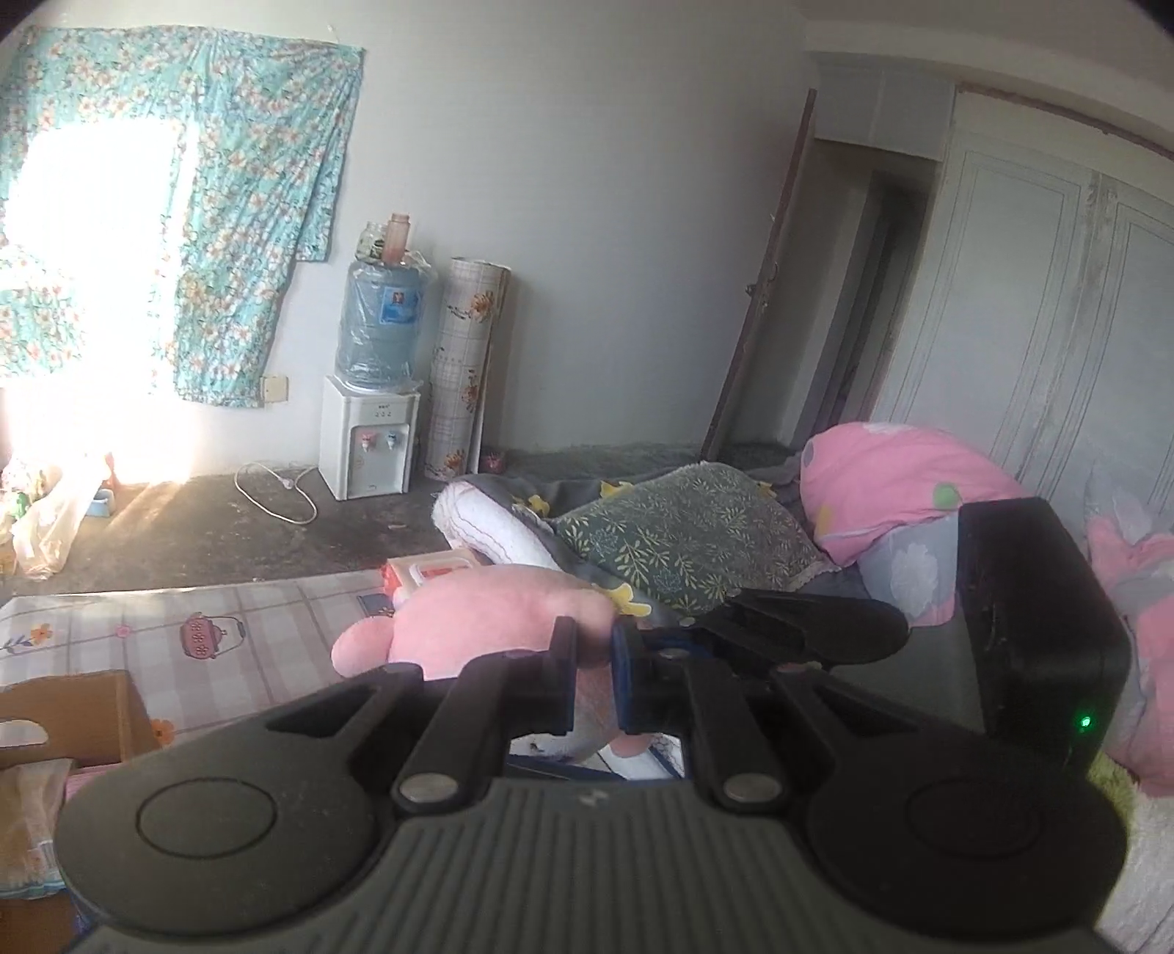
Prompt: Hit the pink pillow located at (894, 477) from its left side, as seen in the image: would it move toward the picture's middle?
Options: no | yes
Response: no

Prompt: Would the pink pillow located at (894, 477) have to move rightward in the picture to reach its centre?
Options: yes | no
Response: no

